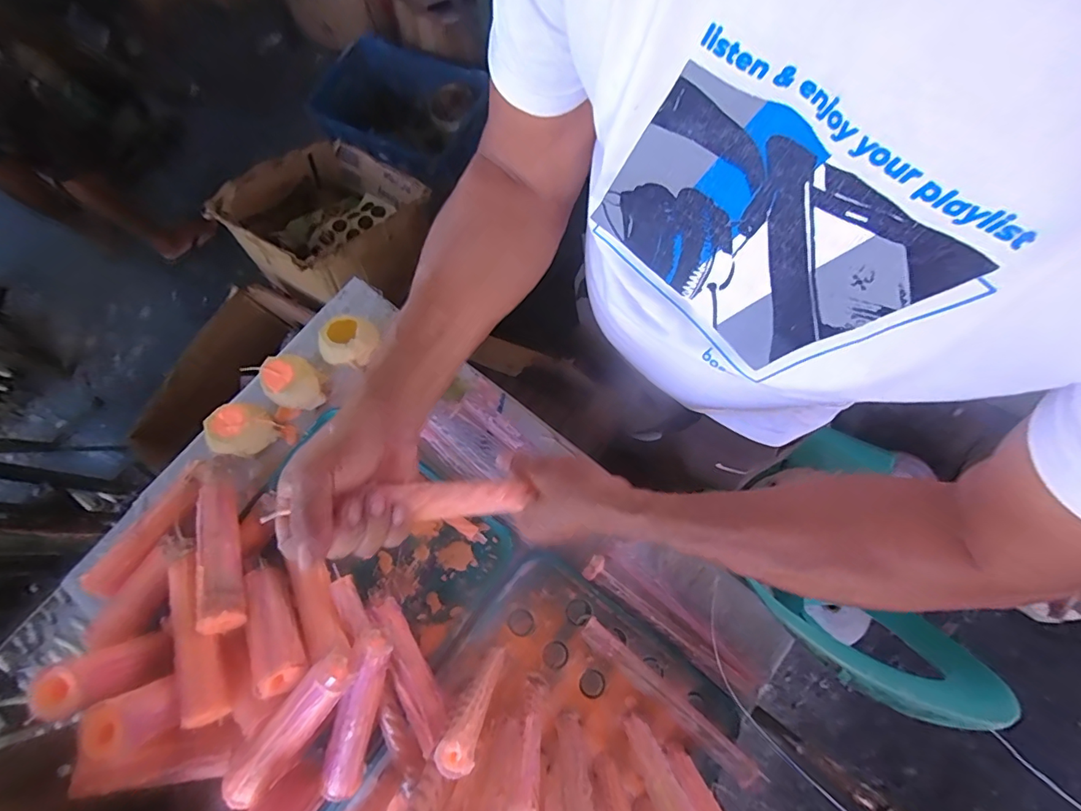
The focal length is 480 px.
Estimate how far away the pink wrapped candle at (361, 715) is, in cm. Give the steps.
Edge pixels: (375, 629), (335, 801)
True span ≈ 20.8 cm
Apparent span = √((375 - 335)² + (801 - 629)²) = 177 px
Distance = focal length · true span / apparent span = 480 · 20.8 / 177 = 56.4 cm
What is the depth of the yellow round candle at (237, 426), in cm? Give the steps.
Edge pixels: (202, 431), (280, 432)
True span ≈ 11.2 cm
Apparent span = √((280 - 202)² + (432 - 431)²) = 78 px
Distance = focal length · true span / apparent span = 480 · 11.2 / 78 = 68.9 cm
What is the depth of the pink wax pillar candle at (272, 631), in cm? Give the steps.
Edge pixels: (264, 562), (281, 694)
True span ≈ 16.5 cm
Apparent span = √((281 - 264)² + (694 - 562)²) = 133 px
Distance = focal length · true span / apparent span = 480 · 16.5 / 133 = 59.5 cm
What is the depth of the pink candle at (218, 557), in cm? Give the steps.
Edge pixels: (219, 457), (221, 634)
True span ≈ 23.3 cm
Apparent span = √((221 - 219)² + (634 - 457)²) = 177 px
Distance = focal length · true span / apparent span = 480 · 23.3 / 177 = 63.2 cm
